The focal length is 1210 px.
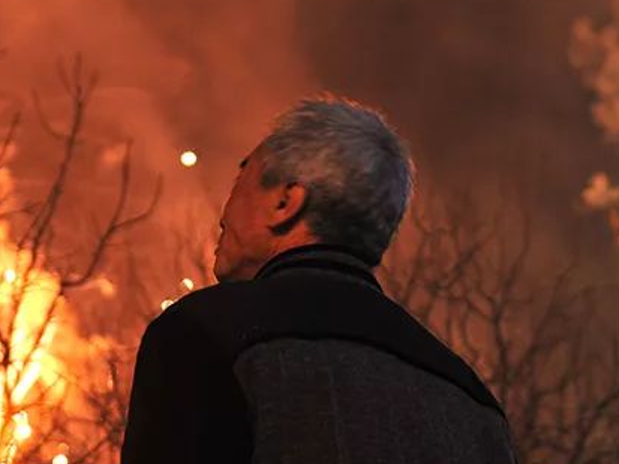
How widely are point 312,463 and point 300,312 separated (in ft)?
0.91

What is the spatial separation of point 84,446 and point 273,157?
15.9 metres

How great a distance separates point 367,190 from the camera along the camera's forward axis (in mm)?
2625

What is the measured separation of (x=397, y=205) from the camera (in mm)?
2706

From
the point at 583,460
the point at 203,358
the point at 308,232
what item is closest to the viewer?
the point at 203,358

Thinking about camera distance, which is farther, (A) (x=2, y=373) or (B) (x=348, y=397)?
(A) (x=2, y=373)

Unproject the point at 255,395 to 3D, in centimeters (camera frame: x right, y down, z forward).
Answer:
(-9, 28, 209)

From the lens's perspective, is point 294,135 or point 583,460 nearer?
point 294,135

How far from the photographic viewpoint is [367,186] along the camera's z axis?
2.62 meters

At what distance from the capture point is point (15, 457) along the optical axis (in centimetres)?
1262

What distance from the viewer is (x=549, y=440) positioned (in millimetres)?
18670

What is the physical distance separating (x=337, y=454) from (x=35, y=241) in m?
8.41

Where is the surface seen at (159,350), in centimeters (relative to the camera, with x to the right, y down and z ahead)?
(-26, 21, 208)

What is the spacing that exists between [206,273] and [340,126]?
1771 centimetres

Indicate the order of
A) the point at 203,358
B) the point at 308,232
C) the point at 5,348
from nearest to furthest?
1. the point at 203,358
2. the point at 308,232
3. the point at 5,348

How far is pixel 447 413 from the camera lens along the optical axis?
2.36 metres

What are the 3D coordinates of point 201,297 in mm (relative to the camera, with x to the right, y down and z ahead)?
(-193, 117, 2156)

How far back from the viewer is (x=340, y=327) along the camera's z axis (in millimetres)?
2237

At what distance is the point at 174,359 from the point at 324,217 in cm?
63

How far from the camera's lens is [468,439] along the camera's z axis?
2398 millimetres

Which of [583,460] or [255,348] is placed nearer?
[255,348]

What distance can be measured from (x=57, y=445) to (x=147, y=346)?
13.8 m

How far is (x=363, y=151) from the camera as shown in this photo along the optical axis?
2.65 m
